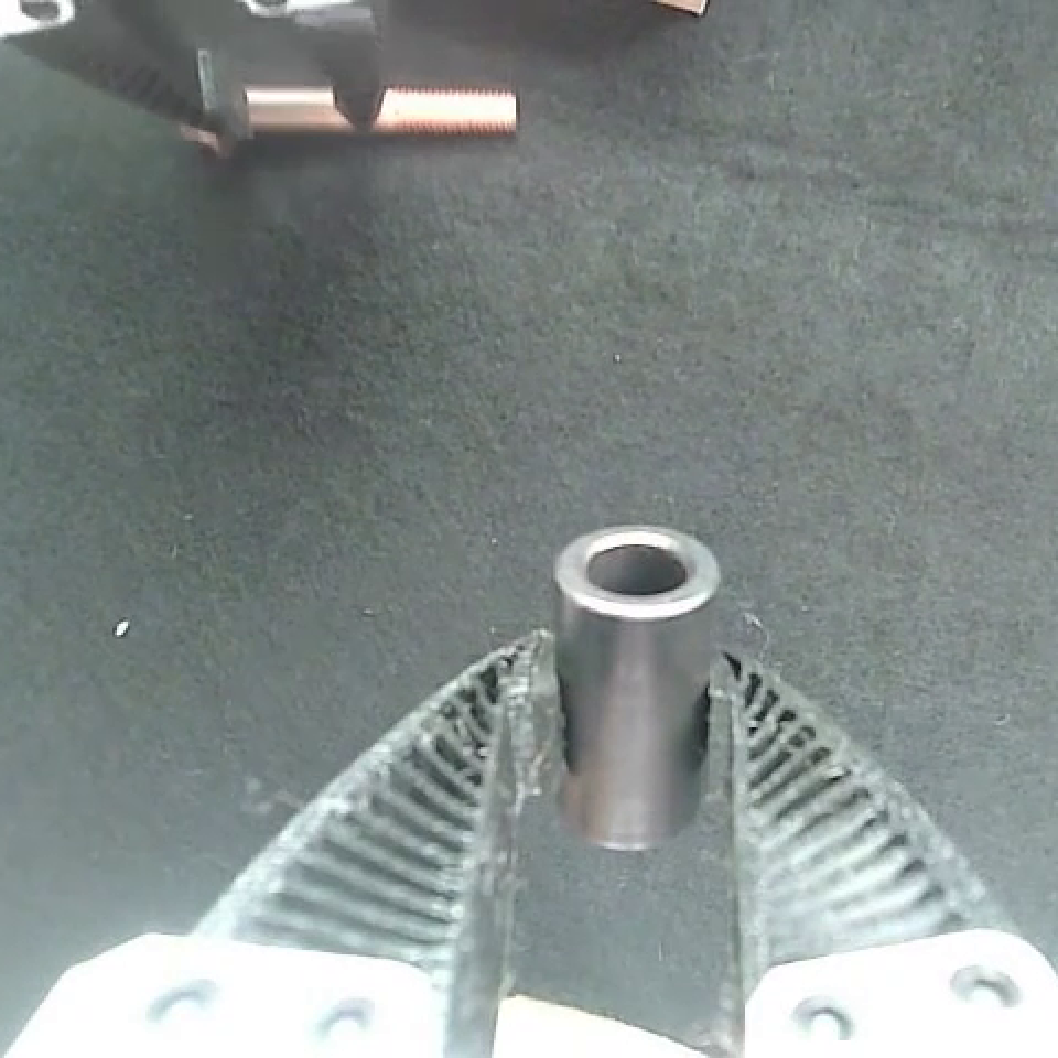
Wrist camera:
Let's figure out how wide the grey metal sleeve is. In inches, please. Roughly 0.7 inches
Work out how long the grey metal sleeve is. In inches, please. Roughly 1.6 inches
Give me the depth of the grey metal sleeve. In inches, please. Roughly 4.7 inches
